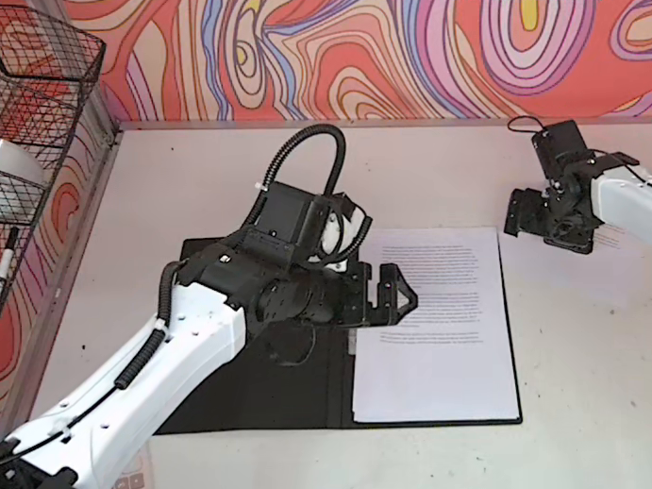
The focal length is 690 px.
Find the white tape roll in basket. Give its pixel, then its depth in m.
(1, 155), 0.739 m
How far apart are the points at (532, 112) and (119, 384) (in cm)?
95.1
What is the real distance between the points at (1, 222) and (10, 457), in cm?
40.9
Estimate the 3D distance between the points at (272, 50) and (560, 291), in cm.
61.0
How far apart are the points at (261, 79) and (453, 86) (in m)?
0.336
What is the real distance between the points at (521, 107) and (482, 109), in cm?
7.1
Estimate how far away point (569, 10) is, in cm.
112.2
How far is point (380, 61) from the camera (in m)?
1.184
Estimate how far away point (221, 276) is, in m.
0.575
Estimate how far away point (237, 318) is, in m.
0.549
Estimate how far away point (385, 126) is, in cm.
126.5
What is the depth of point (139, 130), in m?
1.253
